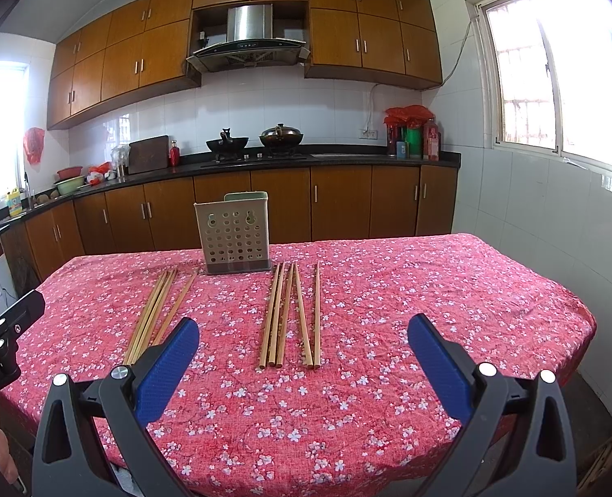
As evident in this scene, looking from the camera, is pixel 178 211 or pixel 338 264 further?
pixel 178 211

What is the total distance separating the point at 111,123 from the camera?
1.656 metres

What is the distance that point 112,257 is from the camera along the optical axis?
52.9 centimetres

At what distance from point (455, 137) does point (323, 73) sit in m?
1.176

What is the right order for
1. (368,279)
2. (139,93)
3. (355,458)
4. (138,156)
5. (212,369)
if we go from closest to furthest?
(355,458), (212,369), (368,279), (139,93), (138,156)

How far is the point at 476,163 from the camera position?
4.719 ft

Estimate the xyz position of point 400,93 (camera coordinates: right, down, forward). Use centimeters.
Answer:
(89.0, -144.3, 191.0)

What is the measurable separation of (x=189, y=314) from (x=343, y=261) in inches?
12.57

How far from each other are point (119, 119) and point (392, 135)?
100.54 inches

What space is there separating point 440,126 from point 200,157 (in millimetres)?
2098

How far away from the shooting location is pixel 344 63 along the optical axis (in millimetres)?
1457

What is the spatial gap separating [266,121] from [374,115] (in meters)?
0.961

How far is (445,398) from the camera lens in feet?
0.218

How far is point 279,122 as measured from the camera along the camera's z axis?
1915mm

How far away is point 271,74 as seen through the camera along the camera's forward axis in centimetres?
174.7

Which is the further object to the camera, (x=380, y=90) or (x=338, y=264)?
(x=380, y=90)

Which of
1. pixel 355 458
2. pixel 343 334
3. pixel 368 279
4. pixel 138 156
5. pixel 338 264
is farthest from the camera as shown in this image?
pixel 138 156

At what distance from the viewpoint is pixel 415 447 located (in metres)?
0.158

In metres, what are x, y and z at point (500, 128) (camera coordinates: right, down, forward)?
(1.373, -0.838, 1.218)

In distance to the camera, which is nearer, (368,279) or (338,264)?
(368,279)

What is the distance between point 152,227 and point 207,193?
1.605ft

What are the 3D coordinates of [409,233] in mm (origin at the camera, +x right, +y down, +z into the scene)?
(790, -116, 1811)

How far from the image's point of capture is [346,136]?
202.6 cm
